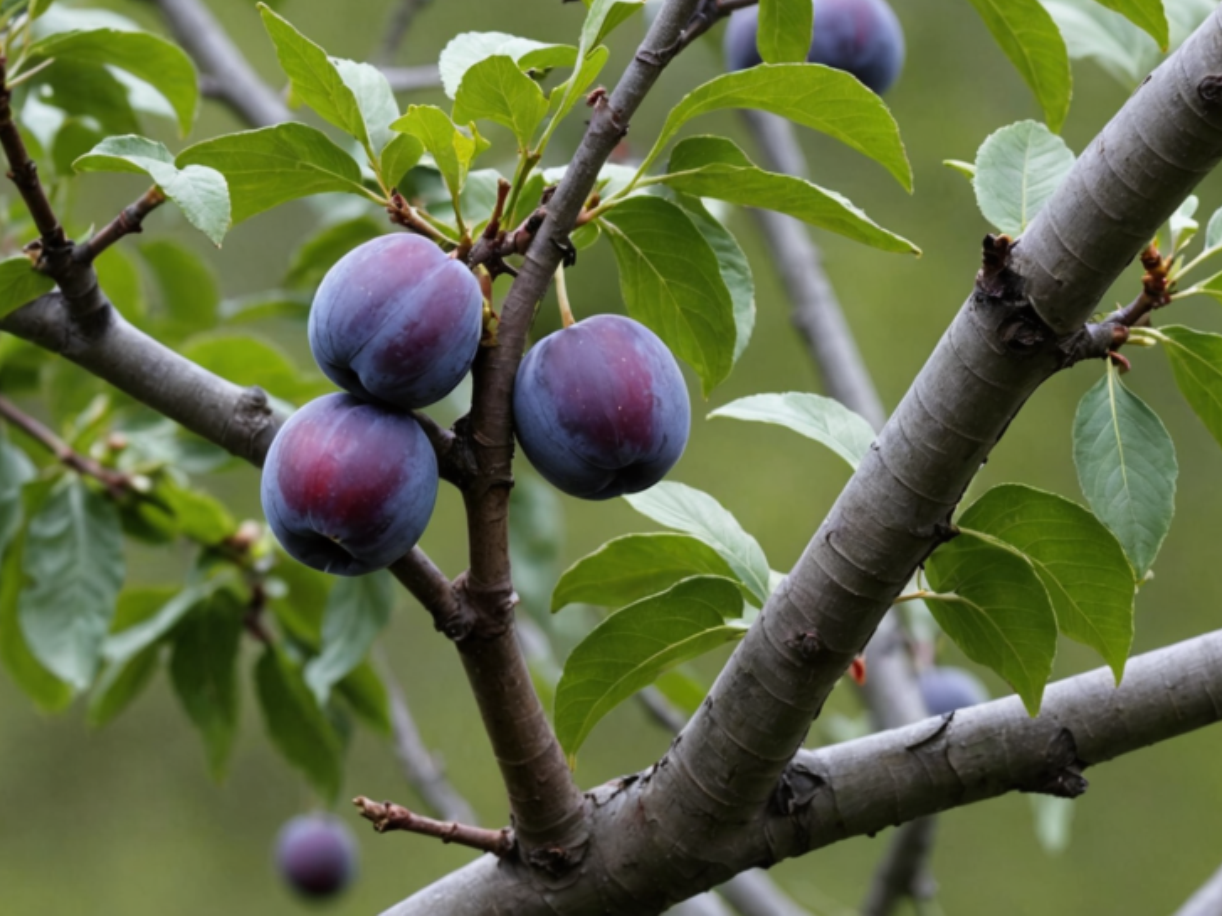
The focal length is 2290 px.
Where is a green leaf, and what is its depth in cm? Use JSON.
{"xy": [802, 106], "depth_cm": 58.0}
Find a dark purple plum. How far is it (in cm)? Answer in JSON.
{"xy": [602, 409], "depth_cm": 57.3}
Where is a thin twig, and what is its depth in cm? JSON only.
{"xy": [434, 827], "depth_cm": 61.1}
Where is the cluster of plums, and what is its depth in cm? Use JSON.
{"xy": [416, 362], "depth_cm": 56.2}
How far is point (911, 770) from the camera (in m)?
0.630
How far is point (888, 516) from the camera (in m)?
0.572
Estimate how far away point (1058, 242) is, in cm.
54.2
